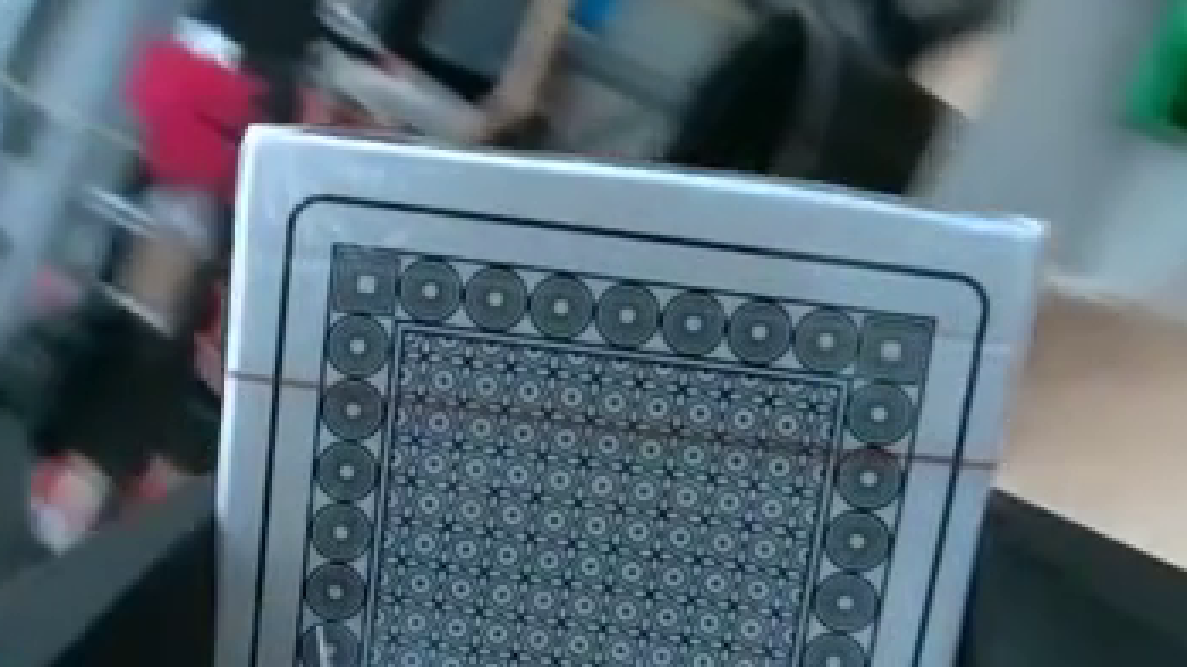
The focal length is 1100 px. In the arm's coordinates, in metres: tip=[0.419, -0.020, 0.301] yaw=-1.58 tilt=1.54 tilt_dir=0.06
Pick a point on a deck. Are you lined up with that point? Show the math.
Deck: pixel (620, 580)
Where the gripper would land if lowered straight down: right of the image
Gap right in the image ≈ 0.002 m
Gap up in the image ≈ -0.012 m
Image right, in the arm's axes = (cos(yaw), sin(yaw)) = (cos(-1.58), sin(-1.58)) = (-0.009, -1.000)
Image up, in the arm's axes = (-sin(yaw), cos(yaw)) = (1.000, -0.009)
Move = gap right · image right + gap up · image up = 0.002 · (-0.009, -1.000) + (-0.012) · (1.000, -0.009) = (-0.012, -0.002) m
Target = tip + move = (0.419, -0.020) + (-0.012, -0.002) = (0.407, -0.022) m
Length of the move = √((-0.012)² + (-0.002)²) = 0.012 m
Lined up (within 0.02 m)? 0.012 < 0.02, so yes
